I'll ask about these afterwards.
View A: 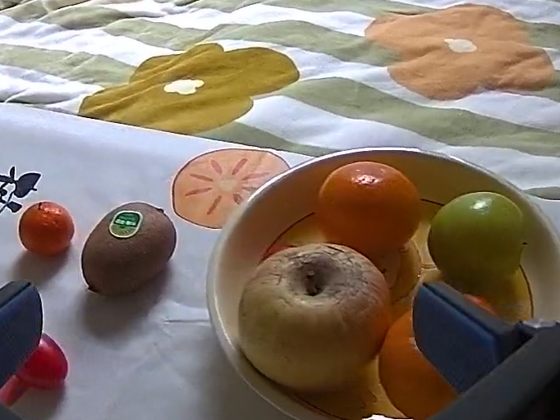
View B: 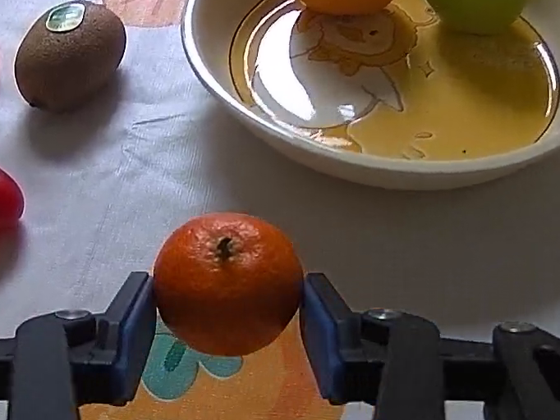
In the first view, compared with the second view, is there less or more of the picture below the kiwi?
less
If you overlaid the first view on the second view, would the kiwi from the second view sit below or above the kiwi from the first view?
above
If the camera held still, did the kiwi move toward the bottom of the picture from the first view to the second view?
no
